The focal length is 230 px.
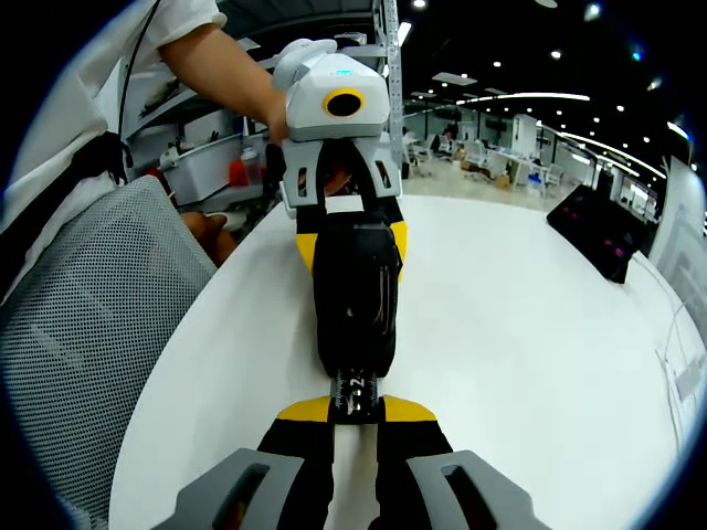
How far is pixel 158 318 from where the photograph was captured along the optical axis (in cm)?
18.0

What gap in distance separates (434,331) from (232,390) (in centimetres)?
15.4

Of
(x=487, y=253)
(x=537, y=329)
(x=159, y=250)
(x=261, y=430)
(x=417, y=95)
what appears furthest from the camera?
(x=417, y=95)

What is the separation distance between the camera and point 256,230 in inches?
13.97

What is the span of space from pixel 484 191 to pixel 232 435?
11.052 ft

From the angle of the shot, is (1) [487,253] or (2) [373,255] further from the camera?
(1) [487,253]

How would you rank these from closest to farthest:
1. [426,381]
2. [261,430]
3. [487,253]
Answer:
[261,430], [426,381], [487,253]

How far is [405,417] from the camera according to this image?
0.082 meters

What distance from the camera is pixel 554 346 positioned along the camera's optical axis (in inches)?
5.53

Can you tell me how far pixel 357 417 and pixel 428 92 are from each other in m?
6.313

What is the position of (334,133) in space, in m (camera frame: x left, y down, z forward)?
(0.018, -0.115, 0.154)

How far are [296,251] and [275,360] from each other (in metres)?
0.164

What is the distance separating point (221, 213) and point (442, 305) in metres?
1.203

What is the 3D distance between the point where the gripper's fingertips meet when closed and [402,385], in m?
0.027

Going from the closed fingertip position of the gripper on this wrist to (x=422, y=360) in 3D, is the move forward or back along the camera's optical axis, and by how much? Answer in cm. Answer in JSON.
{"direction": "forward", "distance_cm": 2.6}

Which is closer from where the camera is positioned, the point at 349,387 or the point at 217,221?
the point at 349,387

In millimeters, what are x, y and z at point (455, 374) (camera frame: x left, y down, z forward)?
(-66, 63, 138)

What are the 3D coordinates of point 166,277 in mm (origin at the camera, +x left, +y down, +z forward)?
(218, -4, 200)

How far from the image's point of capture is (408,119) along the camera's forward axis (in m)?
4.575

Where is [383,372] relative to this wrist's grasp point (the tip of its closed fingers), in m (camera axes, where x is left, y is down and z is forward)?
(-0.011, -0.008, 0.005)

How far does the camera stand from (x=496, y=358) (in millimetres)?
144

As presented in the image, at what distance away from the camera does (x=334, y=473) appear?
0.092 meters

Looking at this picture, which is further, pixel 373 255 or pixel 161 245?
pixel 161 245

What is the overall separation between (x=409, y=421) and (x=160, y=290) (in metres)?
0.266

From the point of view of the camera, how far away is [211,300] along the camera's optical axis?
21.2 centimetres

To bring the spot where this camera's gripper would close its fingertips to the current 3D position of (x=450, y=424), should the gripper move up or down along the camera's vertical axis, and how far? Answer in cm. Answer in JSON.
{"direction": "down", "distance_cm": 2.2}

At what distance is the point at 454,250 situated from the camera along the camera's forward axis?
10.83 inches
